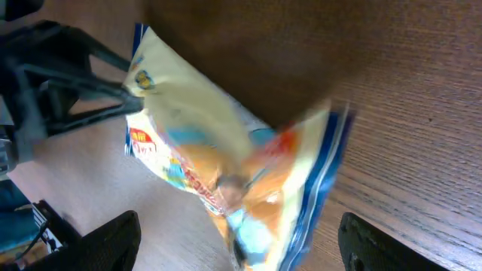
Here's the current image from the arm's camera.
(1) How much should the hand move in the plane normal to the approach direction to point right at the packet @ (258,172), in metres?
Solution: 0.013 m right, 0.023 m down.
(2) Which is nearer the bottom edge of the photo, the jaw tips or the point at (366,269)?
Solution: The point at (366,269).
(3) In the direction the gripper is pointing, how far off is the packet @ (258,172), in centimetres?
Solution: 7.1 cm.
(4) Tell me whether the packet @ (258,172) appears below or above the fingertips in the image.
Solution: Above.
